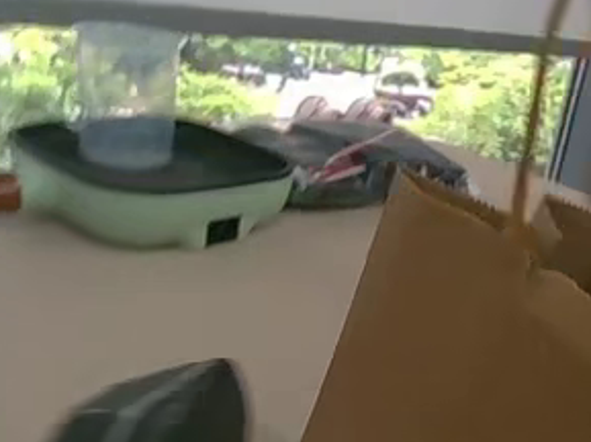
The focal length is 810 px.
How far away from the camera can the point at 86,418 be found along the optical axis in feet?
0.247

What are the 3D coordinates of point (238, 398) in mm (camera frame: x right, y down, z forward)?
(-7, 22, 98)

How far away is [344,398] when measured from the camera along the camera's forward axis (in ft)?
0.763

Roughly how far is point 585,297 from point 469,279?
0.035m

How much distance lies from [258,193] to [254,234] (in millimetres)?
38

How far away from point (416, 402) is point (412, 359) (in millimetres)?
11

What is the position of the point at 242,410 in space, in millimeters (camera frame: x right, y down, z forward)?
(-6, 24, 100)

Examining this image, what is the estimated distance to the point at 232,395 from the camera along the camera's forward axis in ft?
0.309

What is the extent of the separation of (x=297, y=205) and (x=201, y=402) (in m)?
0.582

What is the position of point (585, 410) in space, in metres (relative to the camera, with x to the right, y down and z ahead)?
(0.060, 0.039, 0.157)

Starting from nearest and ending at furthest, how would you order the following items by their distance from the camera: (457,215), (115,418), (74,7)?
(115,418) < (457,215) < (74,7)

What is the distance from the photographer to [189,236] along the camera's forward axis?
1.833ft

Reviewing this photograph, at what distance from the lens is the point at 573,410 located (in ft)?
0.525

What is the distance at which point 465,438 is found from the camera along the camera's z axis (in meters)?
0.190

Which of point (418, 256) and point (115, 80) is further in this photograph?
point (115, 80)

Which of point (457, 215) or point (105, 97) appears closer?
point (457, 215)

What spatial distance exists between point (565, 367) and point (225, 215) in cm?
41.9

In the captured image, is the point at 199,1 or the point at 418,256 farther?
the point at 199,1

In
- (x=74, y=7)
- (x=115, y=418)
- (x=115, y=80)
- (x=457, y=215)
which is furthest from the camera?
(x=74, y=7)

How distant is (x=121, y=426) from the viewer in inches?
2.84

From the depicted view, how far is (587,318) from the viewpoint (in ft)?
0.533

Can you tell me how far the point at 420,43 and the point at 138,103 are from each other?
51.1 cm

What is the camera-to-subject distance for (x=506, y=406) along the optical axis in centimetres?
17.9
